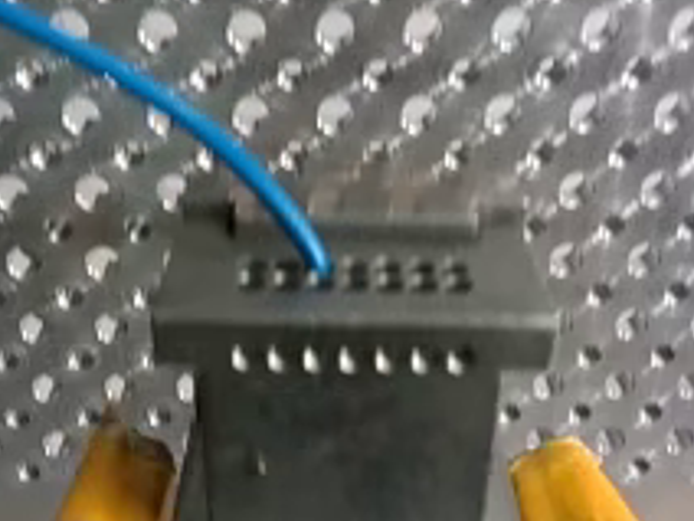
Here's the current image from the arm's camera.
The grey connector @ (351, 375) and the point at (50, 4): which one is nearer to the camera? the grey connector @ (351, 375)
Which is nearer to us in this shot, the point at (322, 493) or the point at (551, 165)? the point at (322, 493)
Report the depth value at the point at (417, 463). 14.2 centimetres
